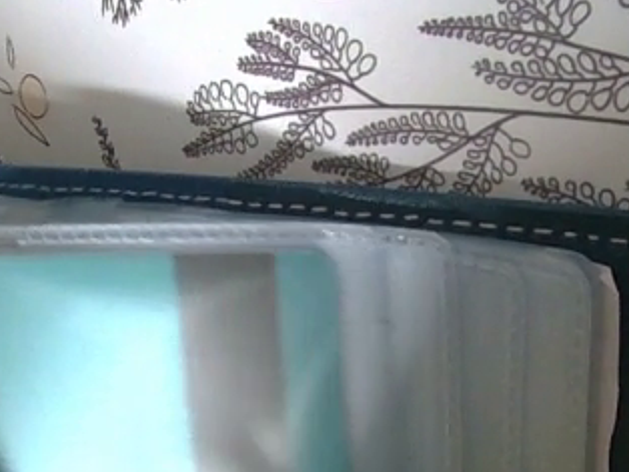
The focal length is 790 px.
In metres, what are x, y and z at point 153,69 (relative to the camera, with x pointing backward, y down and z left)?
(-0.112, -0.024, 0.023)

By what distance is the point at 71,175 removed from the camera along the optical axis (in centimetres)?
12.7

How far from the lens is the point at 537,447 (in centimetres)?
8.3

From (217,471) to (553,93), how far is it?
0.06m

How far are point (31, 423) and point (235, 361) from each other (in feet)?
0.10

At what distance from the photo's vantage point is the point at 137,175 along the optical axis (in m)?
0.12

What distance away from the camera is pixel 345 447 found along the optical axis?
9.3cm

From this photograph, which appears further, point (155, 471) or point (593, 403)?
point (155, 471)

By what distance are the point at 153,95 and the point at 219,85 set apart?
13 millimetres

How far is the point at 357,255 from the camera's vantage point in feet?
0.29

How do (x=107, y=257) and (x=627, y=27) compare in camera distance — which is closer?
(x=627, y=27)

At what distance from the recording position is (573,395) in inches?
3.17

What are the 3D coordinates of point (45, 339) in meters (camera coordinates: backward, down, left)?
(-0.102, 0.013, 0.035)

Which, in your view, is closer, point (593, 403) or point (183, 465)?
point (593, 403)

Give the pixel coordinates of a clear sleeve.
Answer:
(499, 351)

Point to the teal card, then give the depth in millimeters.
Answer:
(59,369), 103 millimeters

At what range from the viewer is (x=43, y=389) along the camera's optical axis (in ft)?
0.34

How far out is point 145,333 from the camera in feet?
0.33

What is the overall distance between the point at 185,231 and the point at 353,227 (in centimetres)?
2.3
